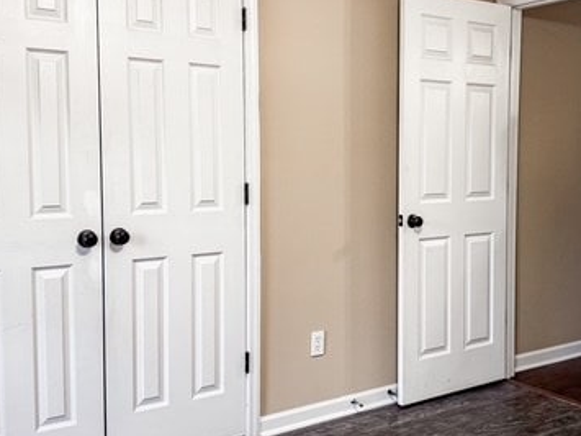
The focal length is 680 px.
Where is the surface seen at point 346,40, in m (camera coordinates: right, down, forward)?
(0.27, -0.85, 3.21)

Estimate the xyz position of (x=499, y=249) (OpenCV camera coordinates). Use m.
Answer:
(1.15, 0.18, 3.65)

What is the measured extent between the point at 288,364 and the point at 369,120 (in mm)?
1231

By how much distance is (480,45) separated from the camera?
11.4 ft

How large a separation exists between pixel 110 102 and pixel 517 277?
8.05 ft

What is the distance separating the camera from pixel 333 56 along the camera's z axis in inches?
125

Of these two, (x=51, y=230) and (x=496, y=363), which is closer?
(x=51, y=230)

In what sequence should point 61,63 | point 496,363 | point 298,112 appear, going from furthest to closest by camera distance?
point 496,363 > point 298,112 > point 61,63

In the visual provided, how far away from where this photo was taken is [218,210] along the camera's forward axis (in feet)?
9.63

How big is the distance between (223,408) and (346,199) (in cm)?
111

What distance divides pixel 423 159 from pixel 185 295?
133 cm

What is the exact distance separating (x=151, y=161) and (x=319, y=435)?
1439 millimetres

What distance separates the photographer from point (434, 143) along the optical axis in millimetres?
3362

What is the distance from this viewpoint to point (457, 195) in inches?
137

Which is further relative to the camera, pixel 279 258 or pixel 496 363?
pixel 496 363

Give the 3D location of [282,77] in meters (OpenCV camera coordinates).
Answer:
(-0.03, -0.63, 3.05)

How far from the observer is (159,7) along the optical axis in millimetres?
2748

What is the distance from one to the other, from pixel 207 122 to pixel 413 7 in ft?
3.88

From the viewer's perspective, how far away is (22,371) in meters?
2.61

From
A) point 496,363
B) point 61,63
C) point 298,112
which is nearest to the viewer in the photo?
point 61,63

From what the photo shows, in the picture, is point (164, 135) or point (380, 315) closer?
point (164, 135)

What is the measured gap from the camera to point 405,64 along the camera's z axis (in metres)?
3.24

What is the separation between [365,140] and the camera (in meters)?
3.31
